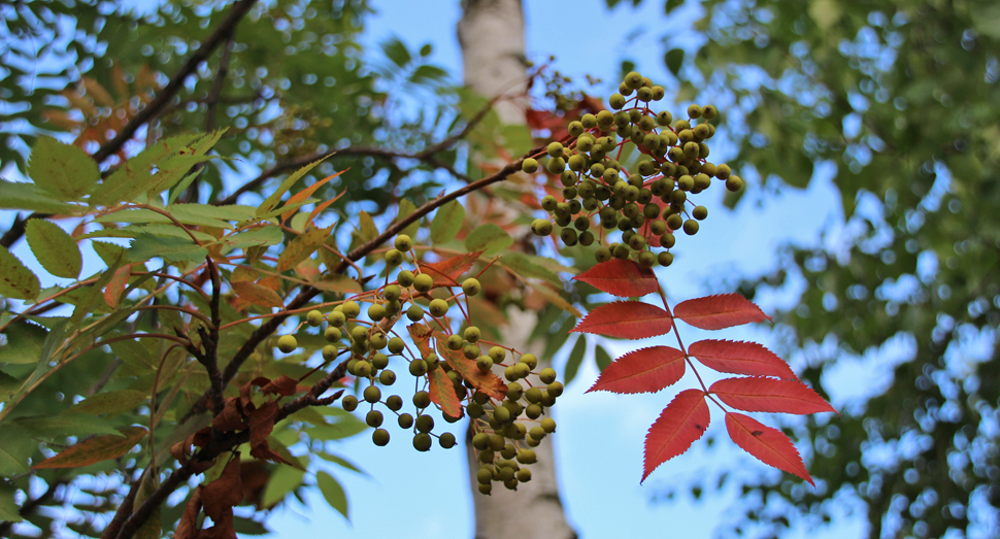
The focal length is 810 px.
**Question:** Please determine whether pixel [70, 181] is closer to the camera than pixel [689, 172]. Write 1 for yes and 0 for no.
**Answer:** 1

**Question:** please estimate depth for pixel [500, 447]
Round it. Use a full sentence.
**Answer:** The distance from the camera to pixel [500, 447] comes out to 33 cm.

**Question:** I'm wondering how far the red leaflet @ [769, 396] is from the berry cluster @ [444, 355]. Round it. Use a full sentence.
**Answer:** A straight line from the berry cluster @ [444, 355] to the red leaflet @ [769, 396] would be 13 cm long.

